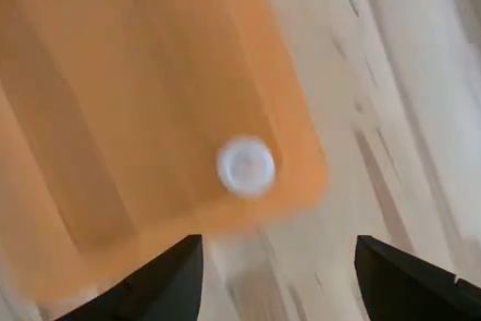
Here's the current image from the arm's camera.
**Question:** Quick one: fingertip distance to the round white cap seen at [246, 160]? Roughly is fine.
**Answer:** 10cm

